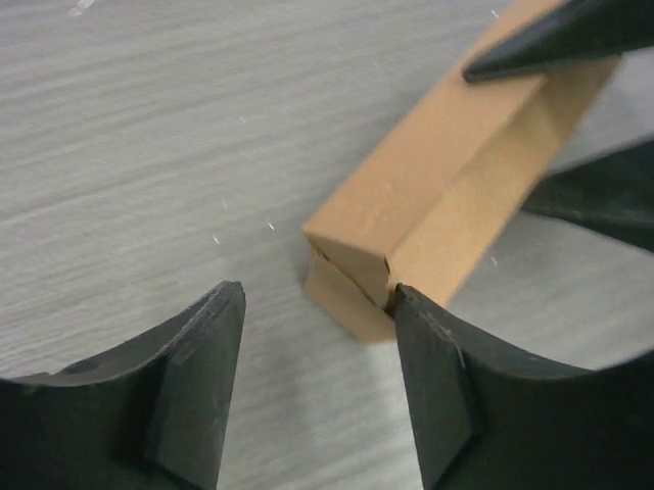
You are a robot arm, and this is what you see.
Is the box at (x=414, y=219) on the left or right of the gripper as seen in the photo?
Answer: Easy: right.
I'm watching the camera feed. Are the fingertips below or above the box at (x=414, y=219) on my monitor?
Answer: The fingertips appear below the box at (x=414, y=219) in the photo.
